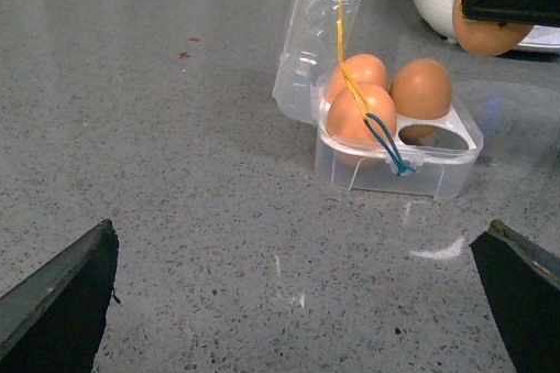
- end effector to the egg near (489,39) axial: 0.126 m
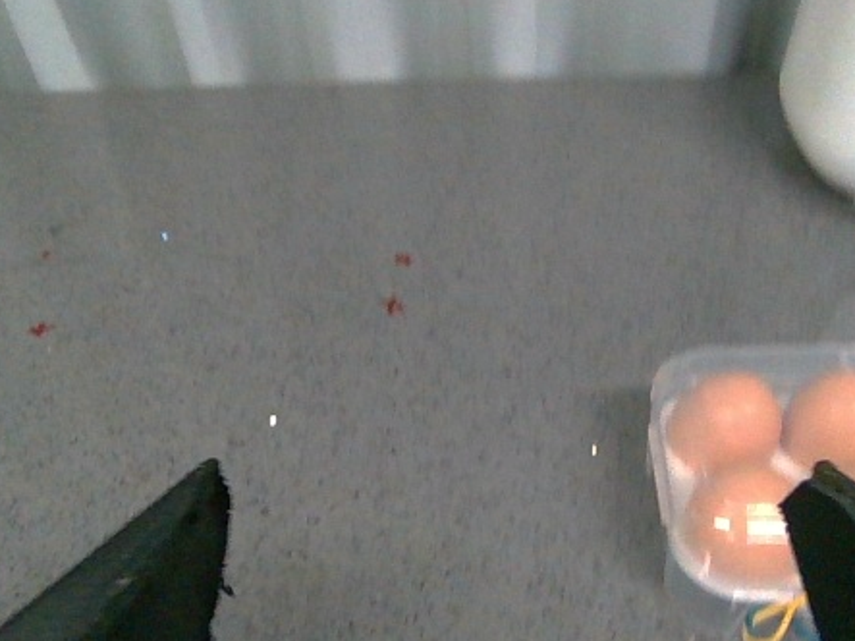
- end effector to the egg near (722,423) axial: 0.152 m
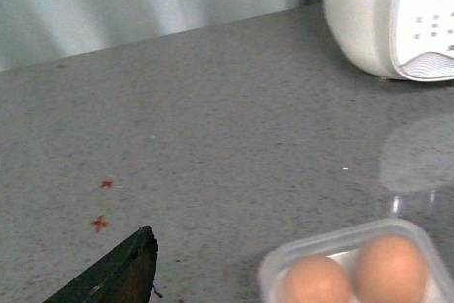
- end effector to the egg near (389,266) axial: 0.070 m
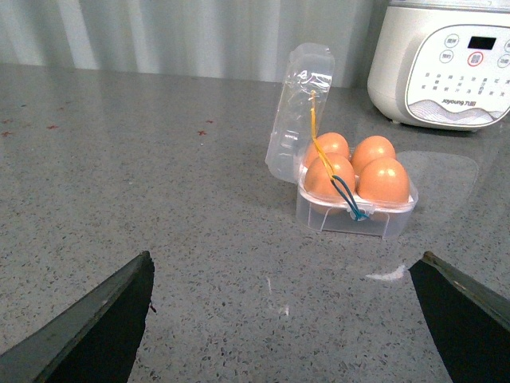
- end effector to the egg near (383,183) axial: 0.141 m
